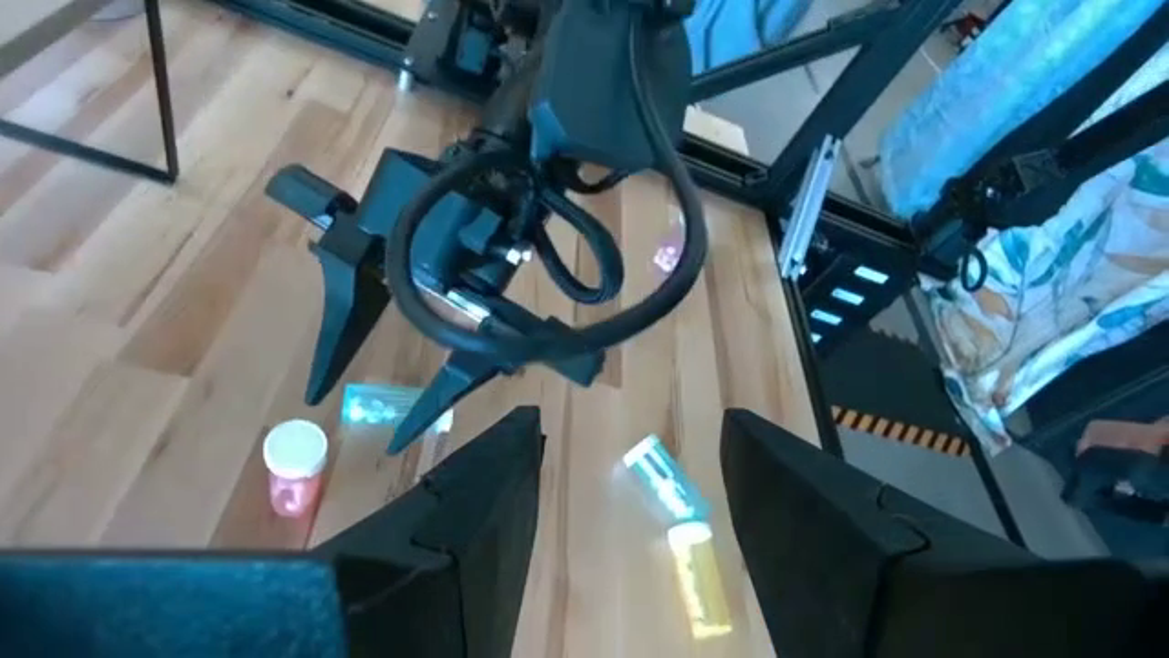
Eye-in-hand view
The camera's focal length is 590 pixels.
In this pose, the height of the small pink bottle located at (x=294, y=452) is 63mm.
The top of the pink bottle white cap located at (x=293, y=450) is 63mm above the table.
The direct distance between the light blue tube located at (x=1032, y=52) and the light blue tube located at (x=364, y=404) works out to 3193mm.
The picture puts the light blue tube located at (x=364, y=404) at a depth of 350mm.
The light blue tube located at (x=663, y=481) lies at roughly 397mm from the camera.
